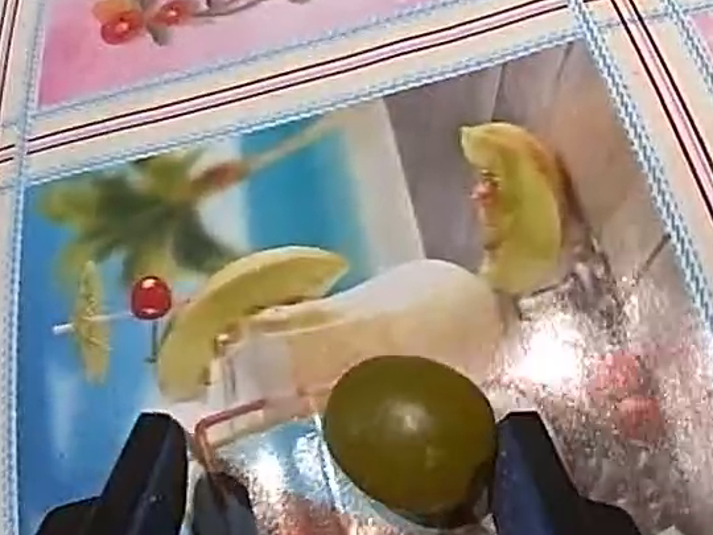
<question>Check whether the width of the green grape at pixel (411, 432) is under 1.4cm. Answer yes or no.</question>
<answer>no</answer>
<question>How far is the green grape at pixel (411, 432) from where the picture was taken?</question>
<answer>115mm</answer>
